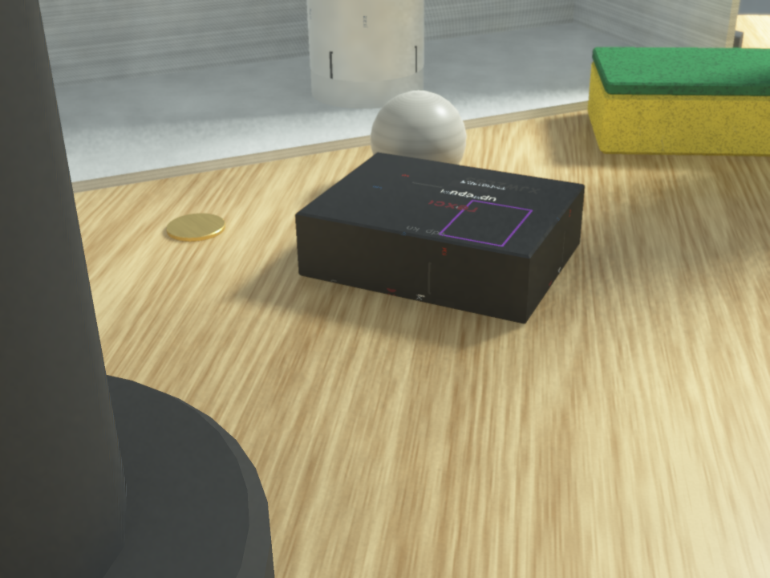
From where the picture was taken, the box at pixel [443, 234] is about 33.6cm away.
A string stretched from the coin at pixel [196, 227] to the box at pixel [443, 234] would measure 11.9cm.
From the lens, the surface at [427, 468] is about 26.7cm away.
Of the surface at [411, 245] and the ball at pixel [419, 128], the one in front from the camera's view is the surface at [411, 245].
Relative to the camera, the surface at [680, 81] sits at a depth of 45.6cm.
